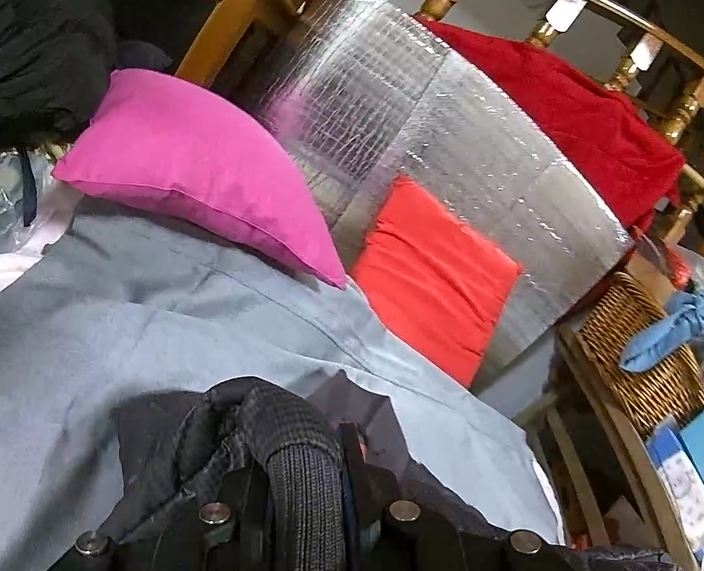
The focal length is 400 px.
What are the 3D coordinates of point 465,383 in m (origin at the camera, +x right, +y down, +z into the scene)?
(0.273, 0.224, 0.895)

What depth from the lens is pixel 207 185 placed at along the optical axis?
40.4 centimetres

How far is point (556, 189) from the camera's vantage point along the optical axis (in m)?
0.899

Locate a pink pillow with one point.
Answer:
(200, 167)

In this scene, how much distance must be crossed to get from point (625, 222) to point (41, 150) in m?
1.250

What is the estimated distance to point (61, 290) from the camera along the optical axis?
0.363 metres

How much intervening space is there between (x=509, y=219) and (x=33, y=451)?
1.023m

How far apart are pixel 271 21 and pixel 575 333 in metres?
1.109

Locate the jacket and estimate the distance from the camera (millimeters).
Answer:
(297, 491), 77 millimeters

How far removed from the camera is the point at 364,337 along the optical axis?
2.219 ft

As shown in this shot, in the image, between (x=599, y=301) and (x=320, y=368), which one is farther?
(x=599, y=301)

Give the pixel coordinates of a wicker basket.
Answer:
(647, 389)

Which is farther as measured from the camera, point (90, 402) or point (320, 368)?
point (320, 368)

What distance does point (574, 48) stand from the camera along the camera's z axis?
907 mm

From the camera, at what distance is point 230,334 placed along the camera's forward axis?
48.7 centimetres

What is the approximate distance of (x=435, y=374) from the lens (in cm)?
76.9

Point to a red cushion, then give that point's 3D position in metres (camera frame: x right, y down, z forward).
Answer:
(427,277), at (0.171, -0.020, 0.888)

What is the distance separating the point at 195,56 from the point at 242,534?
32.87 inches

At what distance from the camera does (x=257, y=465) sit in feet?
0.290

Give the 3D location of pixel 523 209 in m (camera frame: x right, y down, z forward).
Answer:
(0.438, -0.198, 0.935)

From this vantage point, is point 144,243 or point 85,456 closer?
point 85,456
